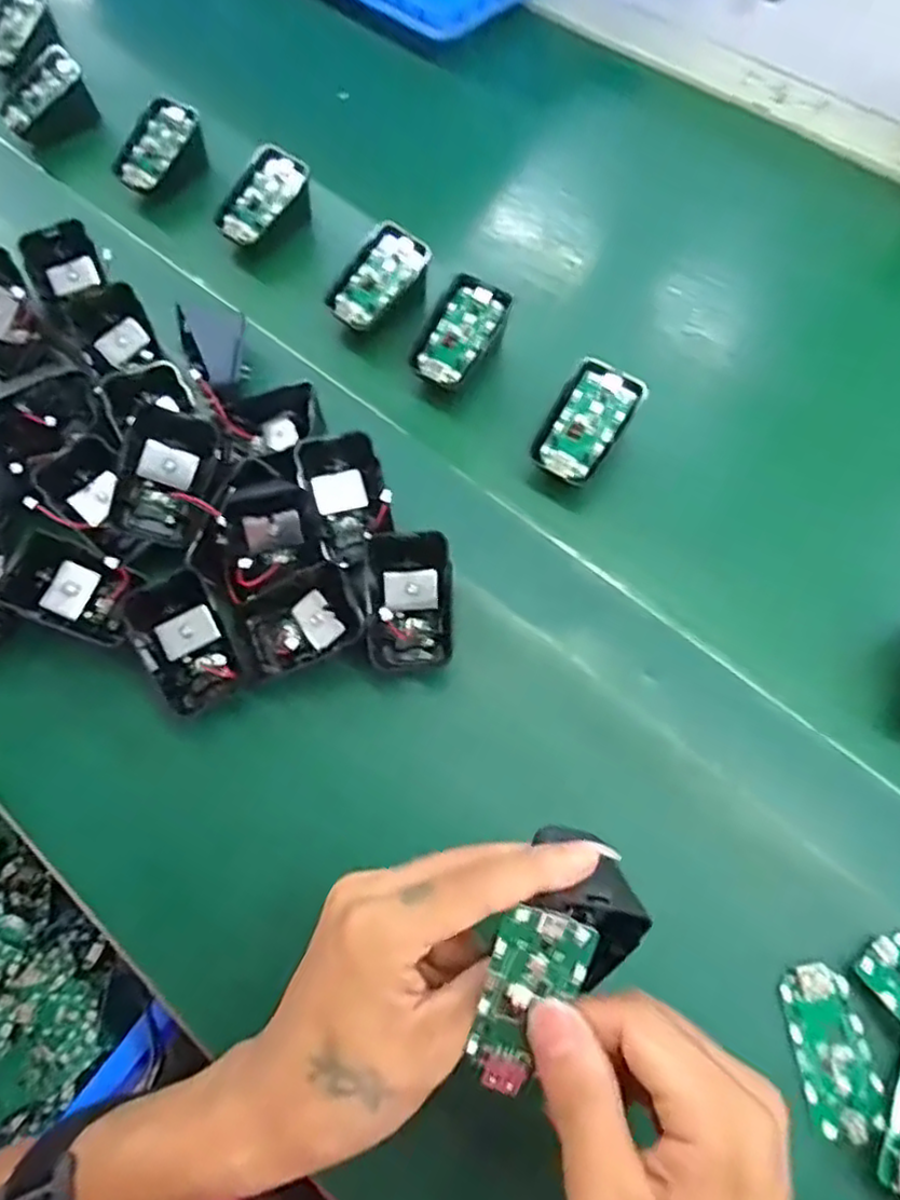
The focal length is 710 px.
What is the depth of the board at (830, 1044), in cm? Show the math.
Endpoints: (801, 964), (863, 1148)
True span ~ 8.3 cm
Span in pixels = sqrt((863 - 801)**2 + (1148 - 964)**2) = 194 px
Depth = focal length * true span / span in pixels = 710 * 8.3 / 194 = 30.4 cm
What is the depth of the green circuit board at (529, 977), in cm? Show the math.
Endpoints: (556, 910), (492, 1091)
True span ~ 6.5 cm
Span in pixels = sqrt((556 - 492)**2 + (1091 - 910)**2) = 192 px
Depth = focal length * true span / span in pixels = 710 * 6.5 / 192 = 24.0 cm
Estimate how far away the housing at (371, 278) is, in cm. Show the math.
Endpoints: (414, 236), (346, 328)
True span ~ 7.5 cm
Span in pixels = sqrt((414 - 346)**2 + (328 - 236)**2) = 114 px
Depth = focal length * true span / span in pixels = 710 * 7.5 / 114 = 46.7 cm
